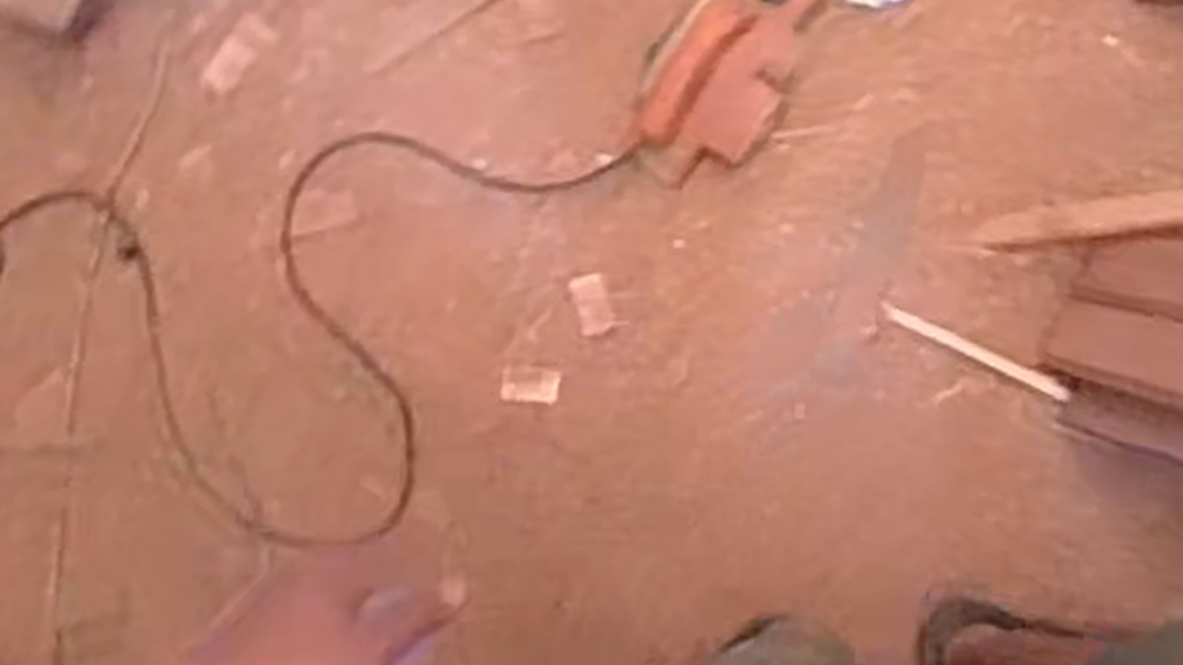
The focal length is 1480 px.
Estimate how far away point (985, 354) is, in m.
1.51
